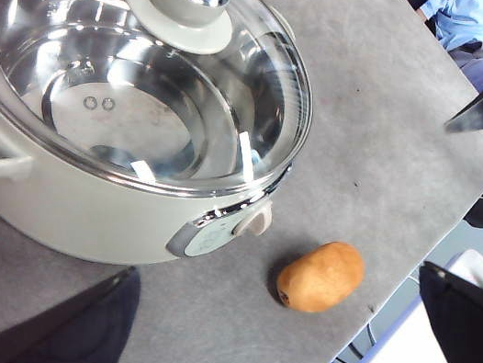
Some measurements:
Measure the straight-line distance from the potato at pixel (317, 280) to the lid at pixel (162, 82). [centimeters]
24.1 centimeters
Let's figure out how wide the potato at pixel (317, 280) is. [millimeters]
55 millimeters
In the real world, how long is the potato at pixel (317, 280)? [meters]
0.093 meters
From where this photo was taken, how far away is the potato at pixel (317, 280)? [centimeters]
39.4 centimeters
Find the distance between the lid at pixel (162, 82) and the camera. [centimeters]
40.3 centimeters
